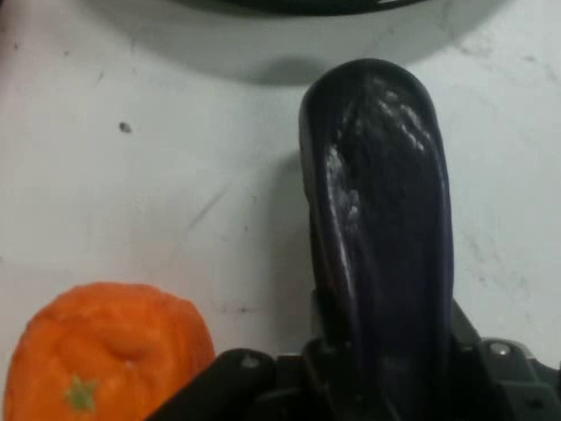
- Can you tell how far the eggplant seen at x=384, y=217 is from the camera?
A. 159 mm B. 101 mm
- A.
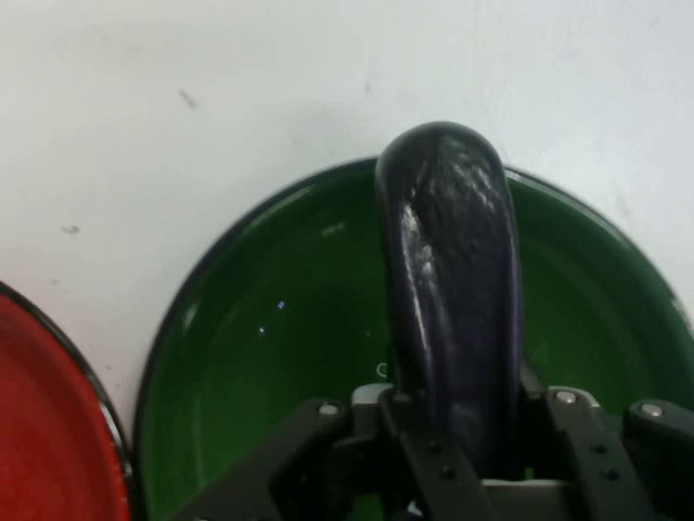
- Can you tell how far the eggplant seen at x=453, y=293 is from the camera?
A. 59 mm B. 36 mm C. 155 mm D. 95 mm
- C.
